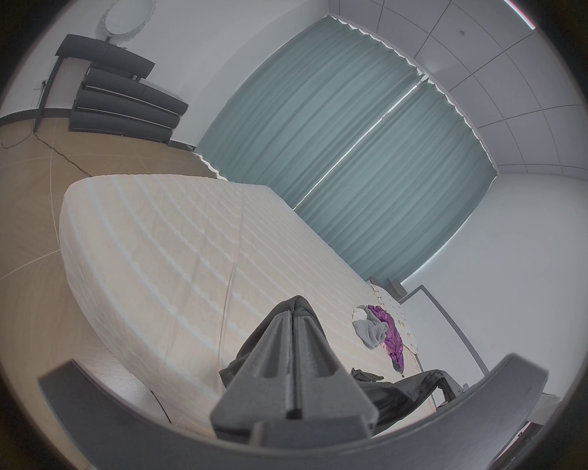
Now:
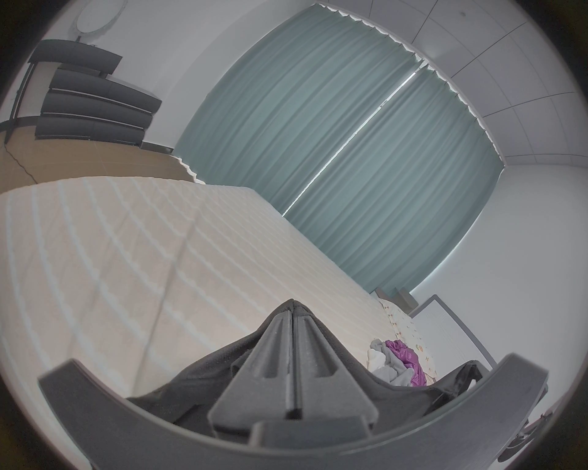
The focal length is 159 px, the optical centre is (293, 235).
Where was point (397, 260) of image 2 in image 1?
[390, 252]
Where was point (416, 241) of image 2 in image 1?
[407, 237]
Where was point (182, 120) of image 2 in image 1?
[205, 122]
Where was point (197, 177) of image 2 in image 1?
[219, 174]
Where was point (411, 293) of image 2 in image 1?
[401, 284]
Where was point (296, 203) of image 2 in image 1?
[304, 200]
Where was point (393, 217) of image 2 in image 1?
[387, 215]
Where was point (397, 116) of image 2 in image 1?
[395, 127]
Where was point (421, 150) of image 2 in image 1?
[415, 158]
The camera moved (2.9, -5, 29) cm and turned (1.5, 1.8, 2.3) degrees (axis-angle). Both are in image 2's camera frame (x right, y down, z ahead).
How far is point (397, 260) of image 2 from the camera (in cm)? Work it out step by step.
Match in image 1: (390, 252)
Lens distortion: too large to triangulate
Depth by eye: about 149.8 cm
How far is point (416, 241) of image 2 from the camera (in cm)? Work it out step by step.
Match in image 1: (407, 237)
Lens distortion: too large to triangulate
Depth by eye: about 141.6 cm
